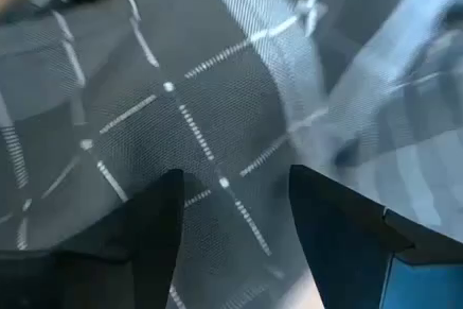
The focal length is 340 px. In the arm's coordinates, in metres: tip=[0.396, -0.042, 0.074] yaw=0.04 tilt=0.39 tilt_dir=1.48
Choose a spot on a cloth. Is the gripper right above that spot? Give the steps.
Cloth: at (188, 108)
Where the gripper would land: (241, 179)
Offset right in the picture ≈ -0.018 m
Offset up in the picture ≈ 0.023 m
Picture right, in the arm's axes = (cos(yaw), sin(yaw)) = (cos(0.04), sin(0.04)) = (0.999, 0.040)
Picture up, in the arm's axes = (-sin(yaw), cos(yaw)) = (-0.040, 0.999)
Move = offset right × picture right + offset up × picture up = -0.018 × (0.999, 0.040) + 0.023 × (-0.040, 0.999) = (-0.019, 0.022) m
Goal = tip + move = (0.396, -0.042) + (-0.019, 0.022) = (0.377, -0.020) m
Distance to move = √((-0.019)² + 0.022²) = 0.029 m
Lined up (within 0.02 m)? 0.029 ≥ 0.02, so no
